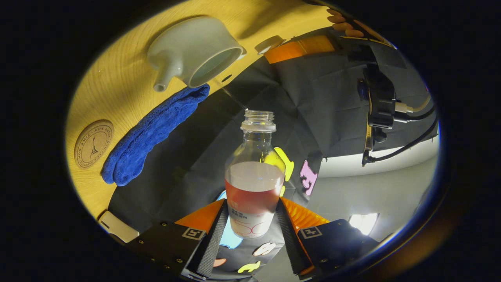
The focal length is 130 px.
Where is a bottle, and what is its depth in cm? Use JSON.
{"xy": [255, 165], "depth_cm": 10.0}
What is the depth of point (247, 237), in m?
0.122
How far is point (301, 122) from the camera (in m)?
1.061
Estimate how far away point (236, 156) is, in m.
0.107
